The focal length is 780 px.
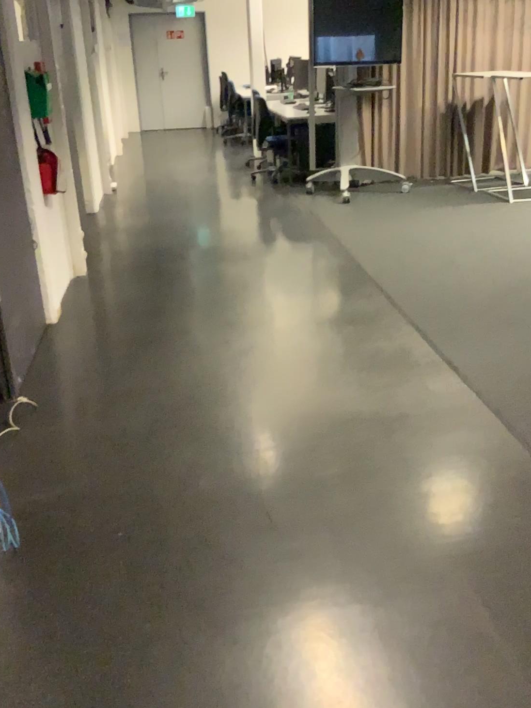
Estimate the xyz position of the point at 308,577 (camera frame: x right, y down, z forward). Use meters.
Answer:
(0.13, 0.65, 2.30)

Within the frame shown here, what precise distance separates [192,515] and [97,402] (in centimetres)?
103

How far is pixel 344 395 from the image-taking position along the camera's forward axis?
11.3 ft

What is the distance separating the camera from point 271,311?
450 cm

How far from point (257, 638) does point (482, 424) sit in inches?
57.6

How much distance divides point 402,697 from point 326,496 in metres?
0.89

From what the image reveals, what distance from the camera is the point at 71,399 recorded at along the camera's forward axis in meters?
3.51

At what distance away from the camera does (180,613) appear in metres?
2.18

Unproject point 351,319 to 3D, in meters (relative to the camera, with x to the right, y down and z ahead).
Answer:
(0.48, -0.20, 4.34)

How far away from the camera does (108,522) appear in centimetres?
261

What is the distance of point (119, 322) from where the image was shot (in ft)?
14.6

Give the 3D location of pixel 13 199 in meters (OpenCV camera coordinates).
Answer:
(-1.22, -0.75, 3.80)

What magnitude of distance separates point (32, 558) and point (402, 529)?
116 cm

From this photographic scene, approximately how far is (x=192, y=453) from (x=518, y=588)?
1.32 metres

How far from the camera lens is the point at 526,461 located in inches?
112

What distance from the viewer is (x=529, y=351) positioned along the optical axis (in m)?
3.80

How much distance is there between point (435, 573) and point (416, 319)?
2.22 metres

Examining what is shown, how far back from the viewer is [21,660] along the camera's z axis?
2048mm
